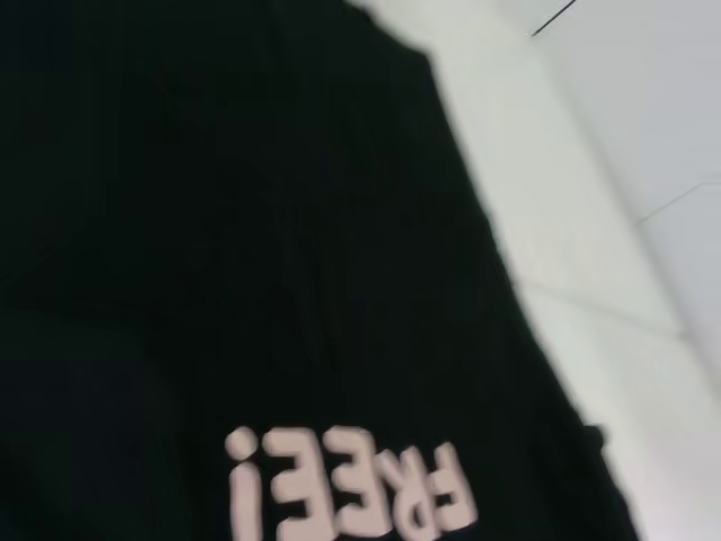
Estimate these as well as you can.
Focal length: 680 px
**Question:** Checking: how far is the surface at [68, 224] from my camera right now? (Unit: millimetres)
**Answer:** 303 mm

**Question:** The surface at [355, 173] is it farther from camera than the surface at [678, 277]? (yes/no)
**Answer:** no

**Question:** Judge whether the surface at [28, 107] lies more than 500 mm away from the camera. (yes/no)
**Answer:** no

**Question:** Could you estimate how far the surface at [380, 449] is from the camera? (Unit: millimetres)
**Answer:** 373 mm

**Question:** Give me the range from the camera to the surface at [441, 186]. (Unit: millimetres)
**Answer:** 602 mm

